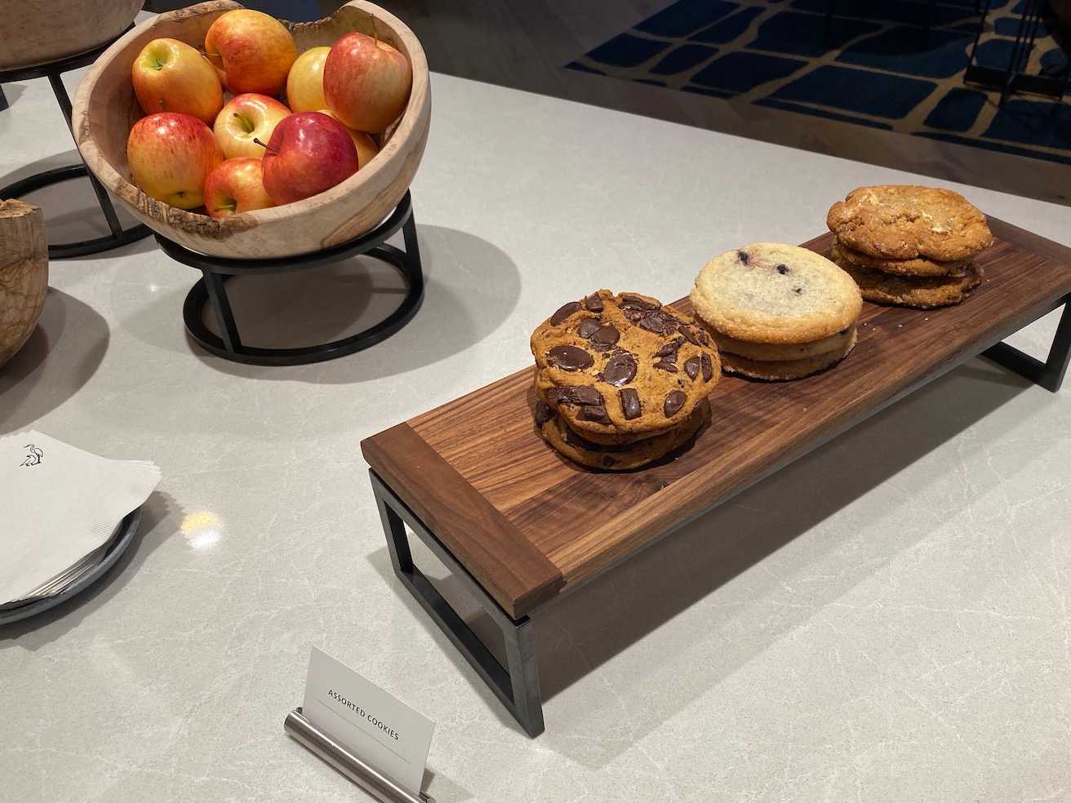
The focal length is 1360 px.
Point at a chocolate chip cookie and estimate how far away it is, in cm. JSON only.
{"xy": [622, 366], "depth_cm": 72.4}
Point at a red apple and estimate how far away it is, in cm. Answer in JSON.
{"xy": [366, 82], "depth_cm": 92.3}
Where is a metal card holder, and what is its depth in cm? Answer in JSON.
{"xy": [360, 770], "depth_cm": 71.7}
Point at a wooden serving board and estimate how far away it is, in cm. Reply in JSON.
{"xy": [741, 440], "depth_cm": 75.3}
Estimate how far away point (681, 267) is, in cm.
113.2
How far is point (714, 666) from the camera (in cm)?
78.1
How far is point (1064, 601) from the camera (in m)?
0.81
